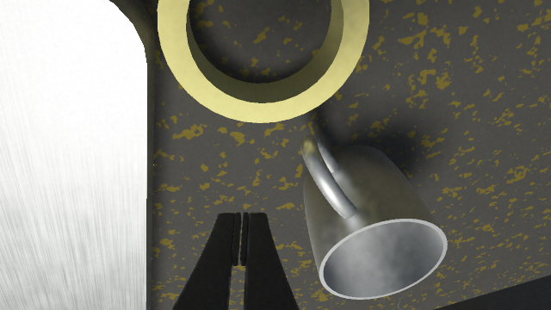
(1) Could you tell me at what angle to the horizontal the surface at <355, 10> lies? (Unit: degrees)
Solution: 0 deg.
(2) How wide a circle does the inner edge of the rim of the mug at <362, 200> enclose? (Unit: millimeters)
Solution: 74 mm.
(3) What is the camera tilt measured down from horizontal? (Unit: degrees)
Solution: 51 deg.
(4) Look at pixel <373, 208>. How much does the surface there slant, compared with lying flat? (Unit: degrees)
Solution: 90 deg.
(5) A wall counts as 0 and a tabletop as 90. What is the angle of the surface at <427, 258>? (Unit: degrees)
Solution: 0 deg.
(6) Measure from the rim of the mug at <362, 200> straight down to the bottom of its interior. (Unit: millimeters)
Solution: 70 mm.
